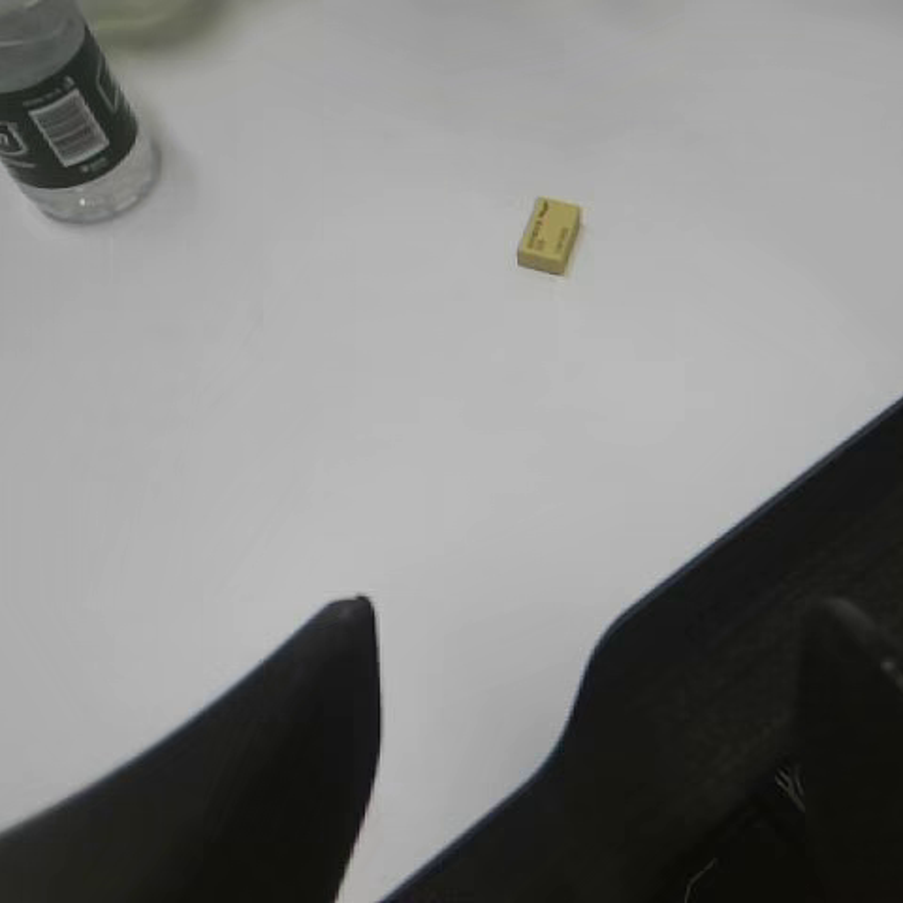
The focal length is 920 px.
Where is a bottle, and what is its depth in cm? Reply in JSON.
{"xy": [47, 104], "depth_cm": 34.7}
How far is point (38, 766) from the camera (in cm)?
30.3
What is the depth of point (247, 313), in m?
0.39
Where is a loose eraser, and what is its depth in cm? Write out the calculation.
Pixel: (552, 236)
Edge pixels: (540, 272), (558, 201)
Apparent size = √((558 − 540)² + (272 − 201)²) = 73 px
Real size ≈ 3.4 cm
Distance = focal length × real size ÷ apparent size = 920 × 3.4 ÷ 73 = 42.8 cm
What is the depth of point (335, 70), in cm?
46.1
